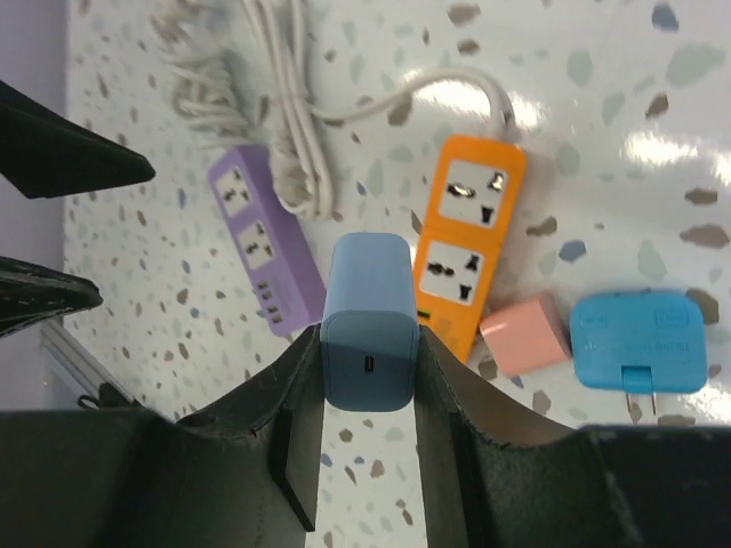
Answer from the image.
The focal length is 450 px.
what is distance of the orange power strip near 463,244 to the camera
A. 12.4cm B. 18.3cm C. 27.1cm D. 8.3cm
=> C.
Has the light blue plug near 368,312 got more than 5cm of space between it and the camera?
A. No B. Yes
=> B.
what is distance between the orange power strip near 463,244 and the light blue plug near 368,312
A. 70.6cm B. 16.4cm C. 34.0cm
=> B.
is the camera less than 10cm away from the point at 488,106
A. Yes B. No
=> B.
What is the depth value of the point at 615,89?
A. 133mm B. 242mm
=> B.
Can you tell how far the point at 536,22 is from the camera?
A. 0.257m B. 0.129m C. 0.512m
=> A.
